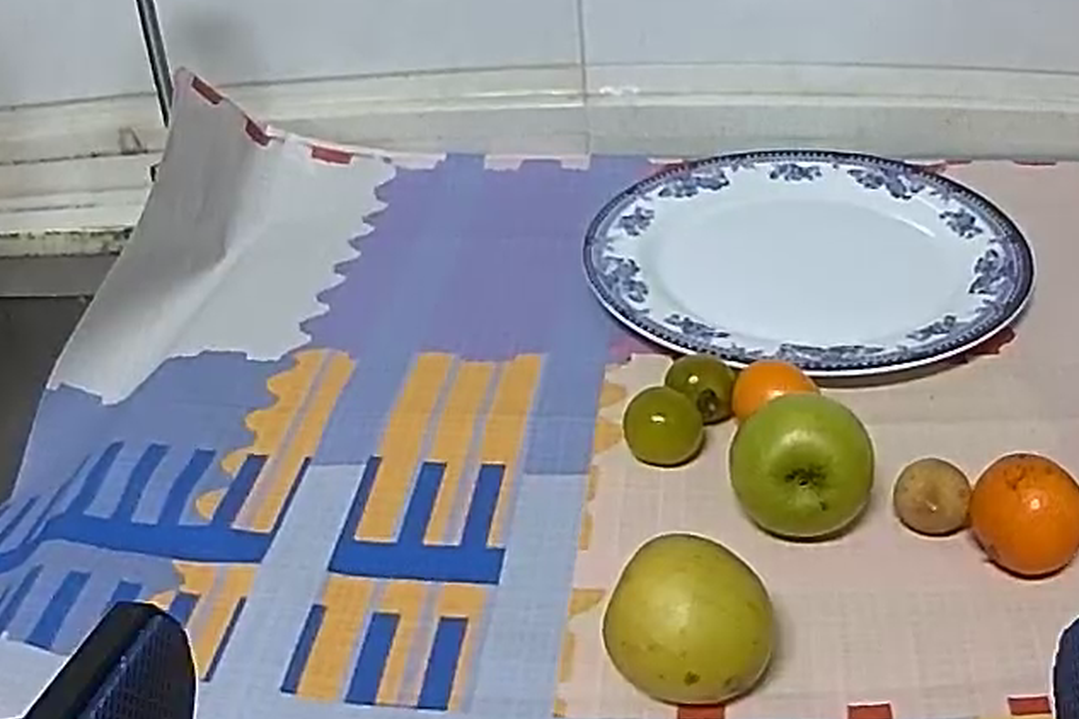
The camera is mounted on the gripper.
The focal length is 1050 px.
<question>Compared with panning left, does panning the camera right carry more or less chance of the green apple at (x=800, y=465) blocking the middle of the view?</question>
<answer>more</answer>
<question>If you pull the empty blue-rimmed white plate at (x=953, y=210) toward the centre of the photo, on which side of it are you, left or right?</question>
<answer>left</answer>
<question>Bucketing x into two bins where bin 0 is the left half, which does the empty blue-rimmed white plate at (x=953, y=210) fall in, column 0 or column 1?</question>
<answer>column 1</answer>
